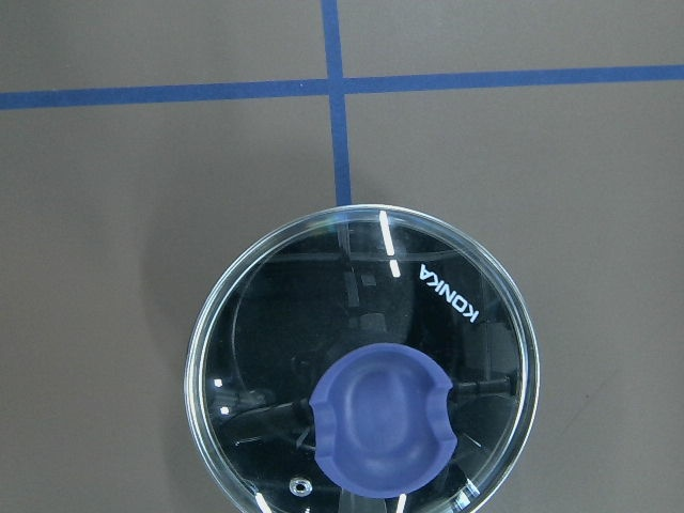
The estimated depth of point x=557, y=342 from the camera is 35 cm.
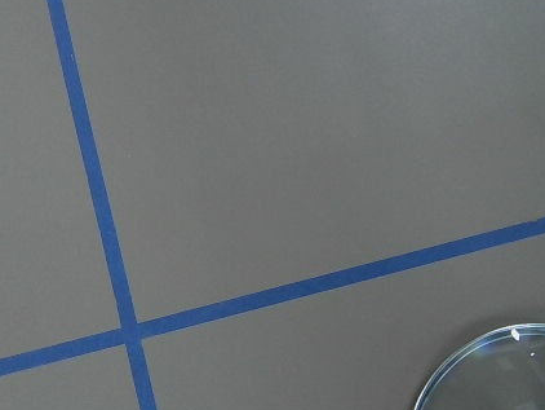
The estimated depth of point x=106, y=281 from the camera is 37 cm.
